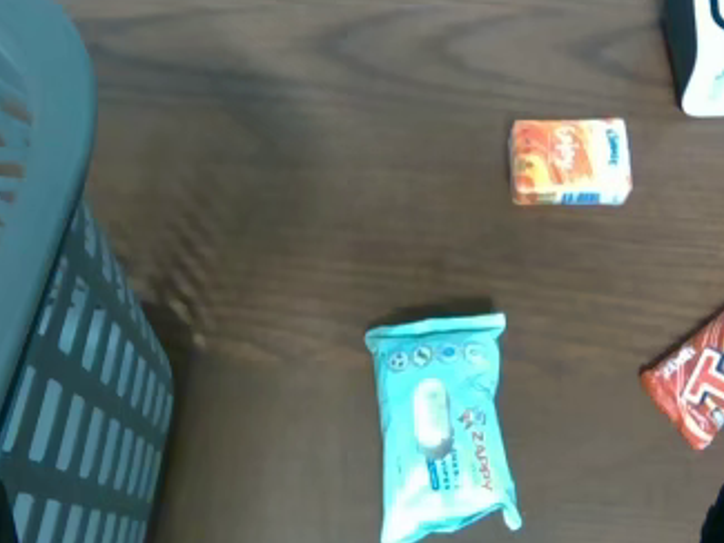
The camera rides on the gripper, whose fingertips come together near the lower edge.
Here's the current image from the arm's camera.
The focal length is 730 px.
Query: How far ahead along the tool axis is the orange box at x=566, y=152 from the TCP?
Result: 39.0 cm in the pointing direction.
Query: Which way to the orange box at x=566, y=152 from the tool tip, left or right?
Result: For the orange box at x=566, y=152, it's right.
